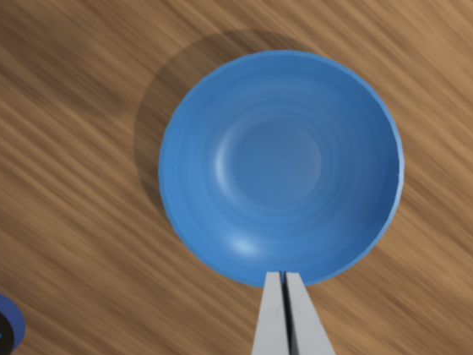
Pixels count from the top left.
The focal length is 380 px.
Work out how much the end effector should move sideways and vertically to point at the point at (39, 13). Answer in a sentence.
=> The offset is 16.8 centimeters left and 12.1 centimeters up.
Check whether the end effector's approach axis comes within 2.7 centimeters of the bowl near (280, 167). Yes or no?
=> yes
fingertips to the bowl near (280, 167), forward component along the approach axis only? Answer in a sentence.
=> The bowl near (280, 167) is 16.1 centimeters ahead.
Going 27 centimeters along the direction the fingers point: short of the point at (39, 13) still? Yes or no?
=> no
